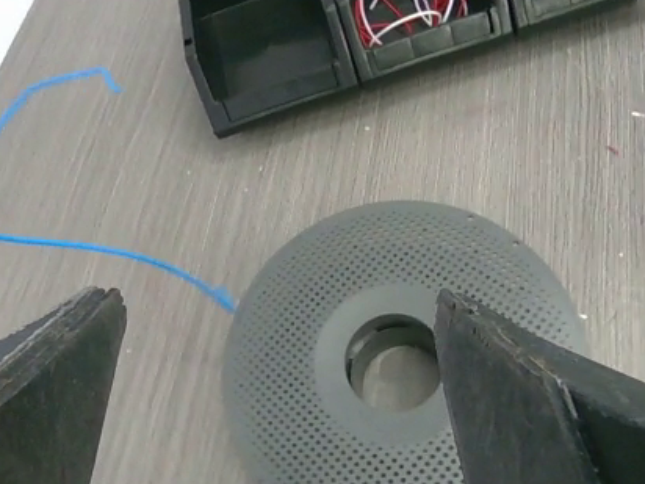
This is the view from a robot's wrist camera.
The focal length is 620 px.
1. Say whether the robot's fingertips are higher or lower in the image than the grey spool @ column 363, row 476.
Higher.
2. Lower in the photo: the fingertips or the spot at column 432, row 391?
The spot at column 432, row 391.
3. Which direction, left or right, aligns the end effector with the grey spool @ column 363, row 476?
Right.
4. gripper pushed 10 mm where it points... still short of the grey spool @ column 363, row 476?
Yes.
